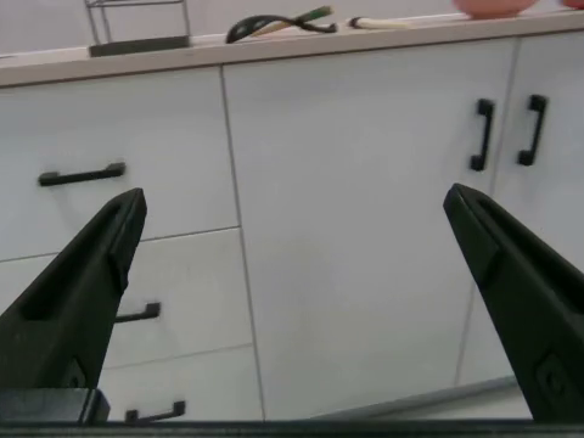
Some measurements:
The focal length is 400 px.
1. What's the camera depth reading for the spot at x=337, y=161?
About 22.0 in.
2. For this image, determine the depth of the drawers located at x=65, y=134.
About 18.5 in.
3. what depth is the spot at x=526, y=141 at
About 24.5 in.
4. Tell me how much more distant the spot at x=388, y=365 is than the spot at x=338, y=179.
About 7.1 in.
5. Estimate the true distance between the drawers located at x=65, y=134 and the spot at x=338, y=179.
About 14.1 in.
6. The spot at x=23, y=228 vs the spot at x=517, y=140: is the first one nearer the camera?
Yep.
